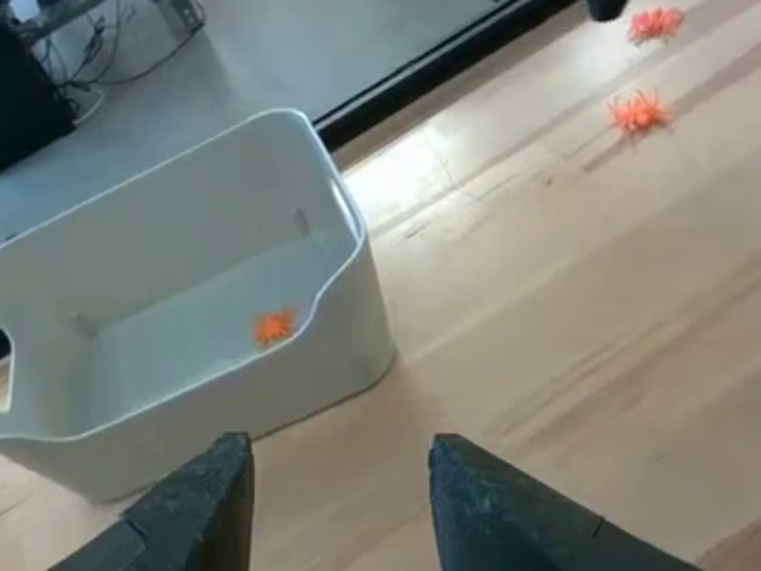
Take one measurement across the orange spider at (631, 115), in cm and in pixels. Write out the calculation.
Actual size: about 2.6 cm
Opposite edges: (613, 122), (660, 105)
Size in pixels = sqrt((660 - 613)^2 + (122 - 105)^2) = 50 px
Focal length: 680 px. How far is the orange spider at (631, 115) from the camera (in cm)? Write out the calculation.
Depth = focal length * actual size / size in pixels = 680 * 2.6 / 50 = 35.4 cm
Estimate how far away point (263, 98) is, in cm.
233.8
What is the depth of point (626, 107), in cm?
37.1
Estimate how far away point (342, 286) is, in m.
0.261
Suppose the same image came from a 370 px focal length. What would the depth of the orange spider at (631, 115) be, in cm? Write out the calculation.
Depth = focal length * actual size / size in pixels = 370 * 2.6 / 50 = 19.2 cm
